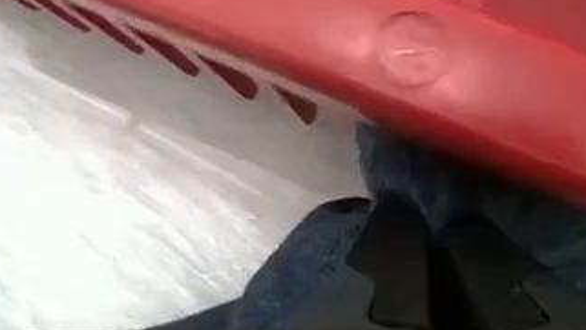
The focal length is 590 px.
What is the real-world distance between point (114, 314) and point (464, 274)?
0.269 meters

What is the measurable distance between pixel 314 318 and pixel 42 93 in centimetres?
32.2

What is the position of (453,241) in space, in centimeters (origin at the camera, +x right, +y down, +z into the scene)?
(2.2, 1.1, 8.0)

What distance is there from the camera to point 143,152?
32.5 cm

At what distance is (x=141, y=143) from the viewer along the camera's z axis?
32.7 cm

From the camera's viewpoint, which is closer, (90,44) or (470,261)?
(470,261)

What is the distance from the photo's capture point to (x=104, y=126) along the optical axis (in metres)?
0.333

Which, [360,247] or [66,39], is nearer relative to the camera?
[360,247]

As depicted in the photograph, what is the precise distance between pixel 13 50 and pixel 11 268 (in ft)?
0.409

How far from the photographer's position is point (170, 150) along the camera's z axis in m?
0.322

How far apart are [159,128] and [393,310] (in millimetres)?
278

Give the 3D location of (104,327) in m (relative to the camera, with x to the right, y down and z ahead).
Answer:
(-0.091, 0.079, 0.311)

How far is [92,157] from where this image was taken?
13.06 inches

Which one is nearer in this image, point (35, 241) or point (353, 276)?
point (353, 276)

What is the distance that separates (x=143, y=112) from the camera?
1.083 feet

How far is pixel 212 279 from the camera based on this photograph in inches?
11.94

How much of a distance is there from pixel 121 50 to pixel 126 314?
5.61 inches

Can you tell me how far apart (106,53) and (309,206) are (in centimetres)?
14.7

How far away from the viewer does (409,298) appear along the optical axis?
2.58 inches

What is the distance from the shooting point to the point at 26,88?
350mm

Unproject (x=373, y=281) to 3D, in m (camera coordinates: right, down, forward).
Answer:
(0.010, 0.013, 0.069)
